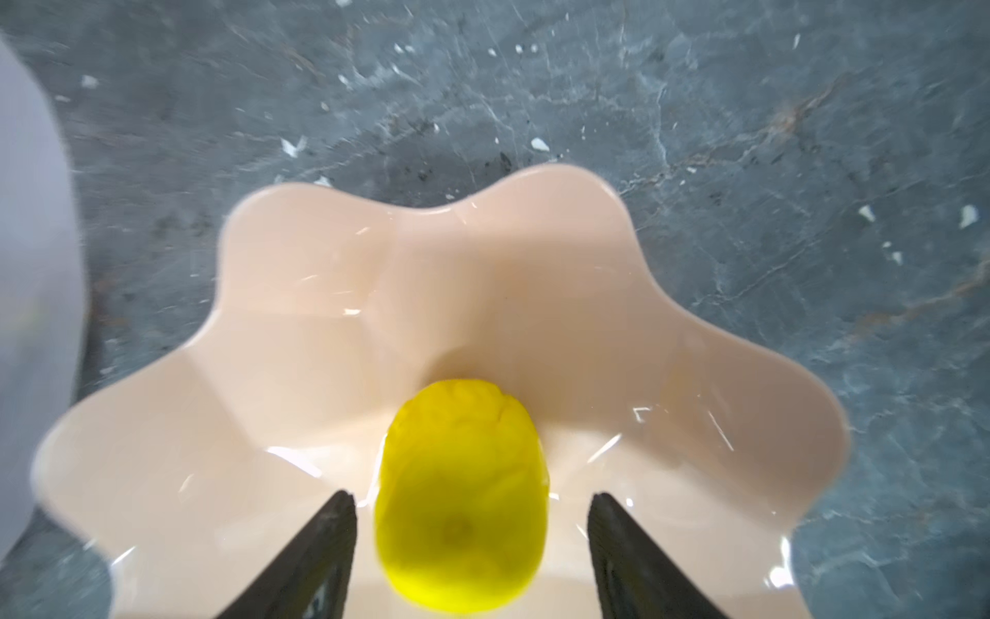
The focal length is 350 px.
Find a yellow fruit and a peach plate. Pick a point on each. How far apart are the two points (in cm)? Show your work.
Yellow fruit: pixel (462, 475), depth ≈ 10.4 cm
Peach plate: pixel (373, 299), depth ≈ 14.3 cm
Offset in the image plane ≈ 6.3 cm
Depth offset = 14.3 − 10.4 = 3.9 cm
Distance = √(offset in the image plane² + depth offset²) = √(6.3² + 3.9²) = 7.4 cm
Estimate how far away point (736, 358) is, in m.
0.11
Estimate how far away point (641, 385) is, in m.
0.14
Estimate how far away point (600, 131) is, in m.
0.17
